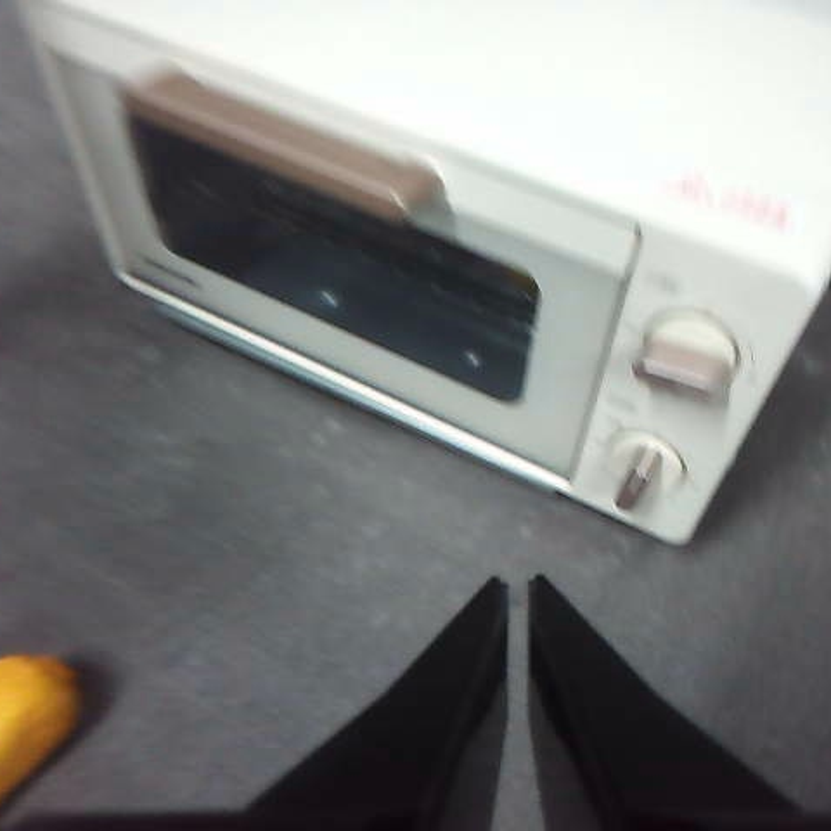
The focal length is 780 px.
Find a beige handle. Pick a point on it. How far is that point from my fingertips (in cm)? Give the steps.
Where the fingertips would meet: pixel (520, 600), depth ≈ 12.3 cm
Beige handle: pixel (383, 186), depth ≈ 28.5 cm
Ahead = object depth − fingertip depth = 28.5 − 12.3 = 16.2 cm
Right of the fingertips ≈ -4.9 cm
Down from the fingertips ≈ -11.3 cm
Straight-line distance = √(ahead² + right² + down²) = √(16.2² + (-4.9)² + (-11.3)²) = 20.4 cm
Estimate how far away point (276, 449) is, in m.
0.44
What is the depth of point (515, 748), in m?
0.35
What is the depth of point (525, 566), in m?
0.41
